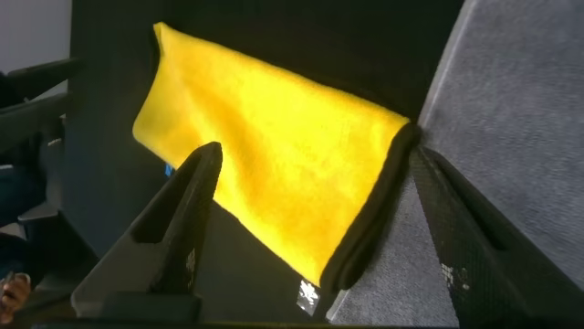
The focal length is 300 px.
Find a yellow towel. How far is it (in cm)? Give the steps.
Pixel: (273, 156)
Edges: (235, 217), (290, 71)
Apparent size = √((290 − 235)² + (217 − 71)²) = 156 px
Actual size ≈ 13.3 cm
Depth = focal length × actual size / apparent size = 300 × 13.3 / 156 = 25.6 cm
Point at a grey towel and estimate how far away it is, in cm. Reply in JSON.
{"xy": [520, 119], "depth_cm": 15.7}
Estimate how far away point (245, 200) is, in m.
0.26
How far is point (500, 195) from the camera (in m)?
0.16
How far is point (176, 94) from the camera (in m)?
0.32
